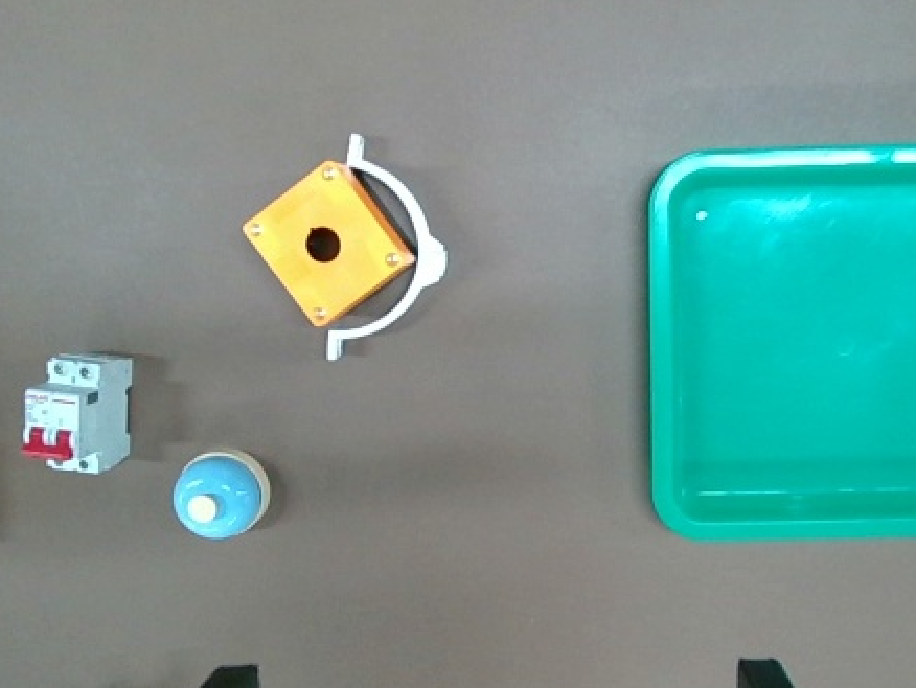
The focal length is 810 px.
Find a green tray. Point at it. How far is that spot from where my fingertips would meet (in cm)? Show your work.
Where the fingertips would meet: at (499, 676), depth ≈ 16.4 cm
Green tray: at (902, 180), depth ≈ 53.4 cm
Forward = object depth - fingertip depth = 53.4 - 16.4 = 37.0 cm
Right of the fingertips ≈ 24.2 cm
Down from the fingertips ≈ -19.3 cm
Distance = √(forward² + right² + down²) = √(37.0² + 24.2² + (-19.3)²) = 48.2 cm
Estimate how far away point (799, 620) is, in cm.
60.2
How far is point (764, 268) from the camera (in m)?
0.554
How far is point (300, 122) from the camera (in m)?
0.546
